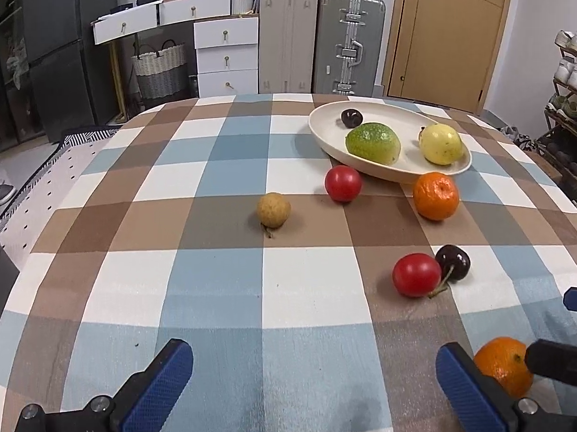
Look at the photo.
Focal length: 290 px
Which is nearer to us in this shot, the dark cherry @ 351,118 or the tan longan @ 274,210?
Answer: tan longan
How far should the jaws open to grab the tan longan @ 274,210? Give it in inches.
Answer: 1.0
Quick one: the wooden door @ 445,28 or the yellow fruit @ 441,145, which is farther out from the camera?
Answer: wooden door
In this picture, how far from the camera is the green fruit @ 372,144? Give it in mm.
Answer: 247
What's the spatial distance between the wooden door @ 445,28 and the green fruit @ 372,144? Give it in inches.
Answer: 85.7
